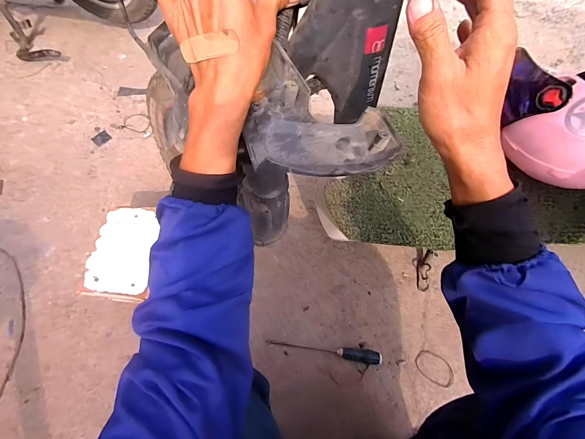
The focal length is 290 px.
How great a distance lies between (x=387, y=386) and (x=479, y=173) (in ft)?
1.978

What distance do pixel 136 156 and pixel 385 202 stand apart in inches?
29.57

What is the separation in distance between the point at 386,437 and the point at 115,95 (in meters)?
1.233

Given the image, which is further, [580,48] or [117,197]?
[580,48]

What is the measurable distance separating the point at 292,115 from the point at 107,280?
0.552m

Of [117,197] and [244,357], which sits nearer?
[244,357]

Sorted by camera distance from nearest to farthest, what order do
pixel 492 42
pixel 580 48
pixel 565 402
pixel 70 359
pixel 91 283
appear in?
1. pixel 492 42
2. pixel 565 402
3. pixel 91 283
4. pixel 70 359
5. pixel 580 48

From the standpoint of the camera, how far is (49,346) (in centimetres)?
67.7

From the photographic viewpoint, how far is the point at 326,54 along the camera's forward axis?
1.069 ft

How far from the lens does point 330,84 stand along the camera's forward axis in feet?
1.218

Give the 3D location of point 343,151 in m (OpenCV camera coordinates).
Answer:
(0.051, -0.069, 0.296)

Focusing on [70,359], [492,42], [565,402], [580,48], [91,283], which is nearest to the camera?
[492,42]

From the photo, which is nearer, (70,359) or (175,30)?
(175,30)

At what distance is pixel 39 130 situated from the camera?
3.027 feet

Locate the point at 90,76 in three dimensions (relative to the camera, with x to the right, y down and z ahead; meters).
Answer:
(-0.693, -0.491, 1.012)

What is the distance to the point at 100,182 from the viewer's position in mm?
857

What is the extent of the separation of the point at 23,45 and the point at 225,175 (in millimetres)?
1275

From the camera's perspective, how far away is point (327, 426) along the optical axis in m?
0.636

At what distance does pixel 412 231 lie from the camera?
0.562 metres

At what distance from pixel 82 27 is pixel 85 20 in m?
0.051

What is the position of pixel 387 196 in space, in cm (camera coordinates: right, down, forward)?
(18.7, -4.6, 57.7)

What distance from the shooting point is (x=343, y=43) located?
312 mm

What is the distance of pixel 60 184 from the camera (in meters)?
0.849
